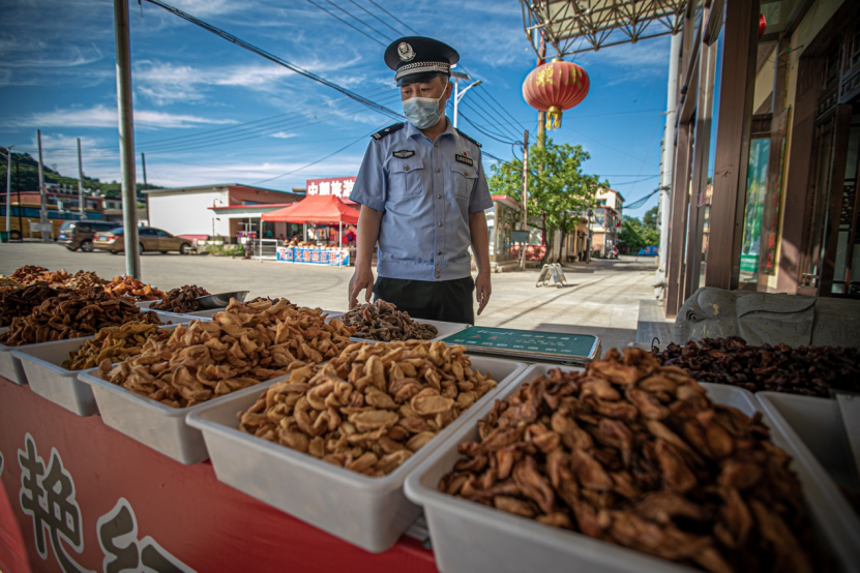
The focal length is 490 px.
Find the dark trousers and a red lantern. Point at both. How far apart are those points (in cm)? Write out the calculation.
Dark trousers: pixel (430, 298), depth ≈ 184.2 cm
Red lantern: pixel (556, 89), depth ≈ 466.3 cm
Offset across the image ≈ 224.5 cm
Depth offset = 466.3 − 184.2 = 282.1 cm
Total distance = √(offset across the image² + depth offset²) = √(224.5² + 282.1²) = 360.5 cm
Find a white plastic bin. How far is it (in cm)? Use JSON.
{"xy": [325, 480], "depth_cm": 73.6}
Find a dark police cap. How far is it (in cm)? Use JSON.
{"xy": [419, 59], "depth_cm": 168.4}
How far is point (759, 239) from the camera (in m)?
3.162
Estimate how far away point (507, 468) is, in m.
0.728
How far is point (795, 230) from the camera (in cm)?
283.8
